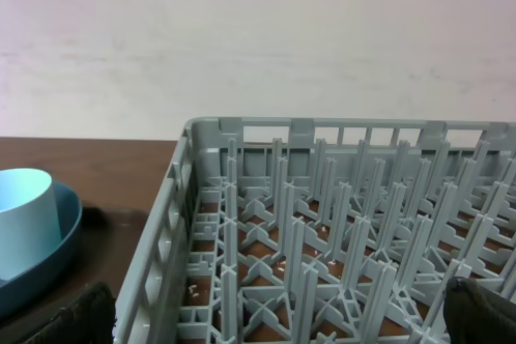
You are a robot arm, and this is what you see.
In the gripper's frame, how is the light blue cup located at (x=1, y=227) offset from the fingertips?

The gripper should go 215 mm to the left, 69 mm down and 152 mm forward.

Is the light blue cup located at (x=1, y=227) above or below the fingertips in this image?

In the image, the light blue cup located at (x=1, y=227) is above the fingertips.

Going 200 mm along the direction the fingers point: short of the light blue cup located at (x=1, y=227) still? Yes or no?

no

